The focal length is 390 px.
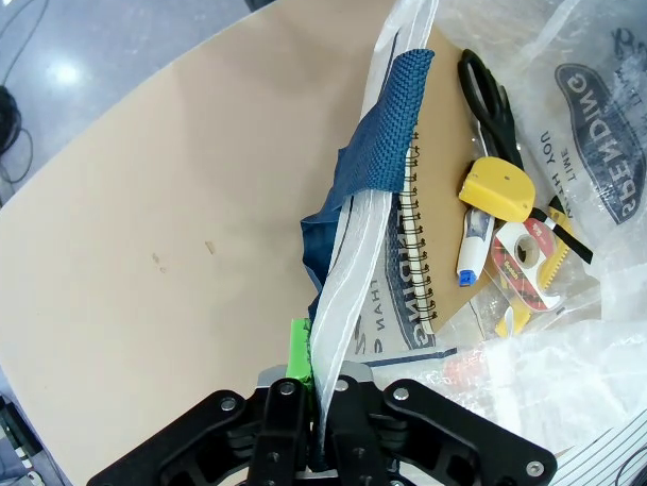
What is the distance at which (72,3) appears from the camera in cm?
129.3

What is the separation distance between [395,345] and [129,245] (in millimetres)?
284

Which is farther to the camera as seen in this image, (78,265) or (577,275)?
(78,265)

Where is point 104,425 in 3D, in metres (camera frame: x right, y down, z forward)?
(-0.259, 0.216, 0.369)

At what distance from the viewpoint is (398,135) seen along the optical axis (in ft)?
0.370

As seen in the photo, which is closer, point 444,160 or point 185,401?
point 444,160

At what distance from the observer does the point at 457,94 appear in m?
0.302

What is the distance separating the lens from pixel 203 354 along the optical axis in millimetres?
358

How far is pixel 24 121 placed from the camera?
4.336 feet

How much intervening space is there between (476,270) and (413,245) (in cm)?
6.4

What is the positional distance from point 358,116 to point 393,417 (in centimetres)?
29.7

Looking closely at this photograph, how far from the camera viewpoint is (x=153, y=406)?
364 mm

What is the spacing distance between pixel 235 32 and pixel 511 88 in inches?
10.88

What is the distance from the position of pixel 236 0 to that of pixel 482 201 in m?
1.422

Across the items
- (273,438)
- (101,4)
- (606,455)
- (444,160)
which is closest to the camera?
(273,438)

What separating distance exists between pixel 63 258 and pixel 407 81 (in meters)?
0.413

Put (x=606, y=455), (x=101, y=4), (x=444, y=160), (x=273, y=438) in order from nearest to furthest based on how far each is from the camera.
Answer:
(x=273, y=438), (x=444, y=160), (x=606, y=455), (x=101, y=4)

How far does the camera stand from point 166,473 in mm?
75

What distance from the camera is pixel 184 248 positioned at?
0.356 meters

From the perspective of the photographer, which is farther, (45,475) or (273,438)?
(45,475)

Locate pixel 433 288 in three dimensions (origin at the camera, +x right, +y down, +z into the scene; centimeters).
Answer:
(7.2, 3.0, 24.4)

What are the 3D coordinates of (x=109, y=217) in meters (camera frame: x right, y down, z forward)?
(-0.223, -0.027, 0.360)

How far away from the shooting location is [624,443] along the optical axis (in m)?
0.339
